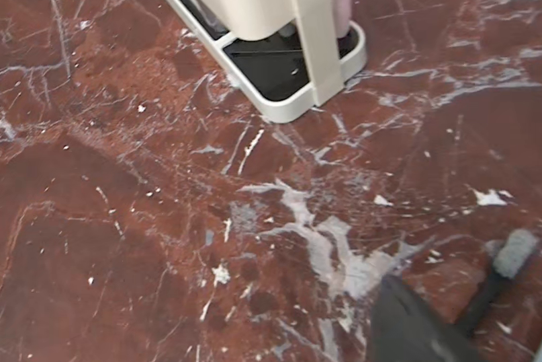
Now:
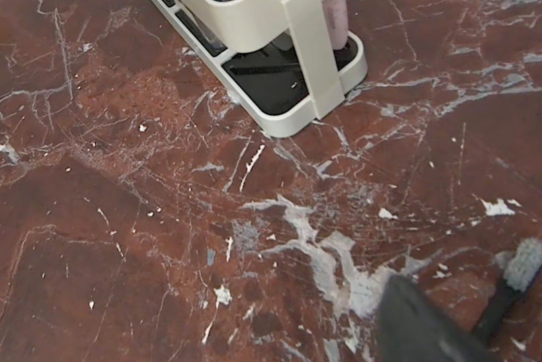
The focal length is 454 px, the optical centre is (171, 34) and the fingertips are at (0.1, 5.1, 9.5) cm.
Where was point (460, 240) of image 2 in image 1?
[452, 228]
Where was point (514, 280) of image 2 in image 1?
[504, 268]
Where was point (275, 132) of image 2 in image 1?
[275, 117]
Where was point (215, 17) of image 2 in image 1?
[223, 3]
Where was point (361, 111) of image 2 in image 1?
[360, 99]
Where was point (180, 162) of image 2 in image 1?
[179, 144]
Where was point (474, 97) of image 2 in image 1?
[470, 90]
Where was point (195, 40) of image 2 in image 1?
[195, 22]
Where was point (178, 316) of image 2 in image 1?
[177, 293]
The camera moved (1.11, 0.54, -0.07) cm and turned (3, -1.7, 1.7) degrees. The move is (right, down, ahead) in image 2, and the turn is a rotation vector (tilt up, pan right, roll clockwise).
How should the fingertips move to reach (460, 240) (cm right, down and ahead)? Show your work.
Match in image 1: (452, 228)
Lens distortion: small
Without the rotation = (452, 228) rotated by (-3, 1.7, -1.7) degrees = (484, 252)
Parallax in x = 484 − 460 = 24 px
Pixels from centre = 484 − 171 = 313 px
Depth = (focal length × move right − pixels from centre × move ahead) ÷ parallax = (454 × 1.11 − 313 × (-0.07)) ÷ 24 = (503.94 − (-21.91)) ÷ 24 = 525.85 ÷ 24 = 21.9 cm
Right of the camera ≈ 14.0 cm
Down from the camera ≈ 9.3 cm
From the fingertips = (right, down, depth) − fingertips = (14.0, 9.3, 21.9) − (0.1, 5.1, 9.5) = (13.9, 4.2, 12.4) cm
Is that point where the fingertips would close? no
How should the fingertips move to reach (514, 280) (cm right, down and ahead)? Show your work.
Match in image 1: (504, 268)
Lens distortion: small
Without the rotation = (504, 268) rotated by (-3, 1.7, -1.7) degrees = (543, 294)
Parallax in x = 543 − 514 = 29 px
Pixels from centre = 543 − 171 = 372 px
Depth = (focal length × move right − pixels from centre × move ahead) ÷ parallax = (454 × 1.11 − 372 × (-0.07)) ÷ 29 = (503.94 − (-26.04)) ÷ 29 = 529.98 ÷ 29 = 18.3 cm
Right of the camera ≈ 13.9 cm
Down from the camera ≈ 9.2 cm
From the fingertips = (right, down, depth) − fingertips = (13.9, 9.2, 18.3) − (0.1, 5.1, 9.5) = (13.8, 4.1, 8.8) cm
Is that point where the fingertips would close? no
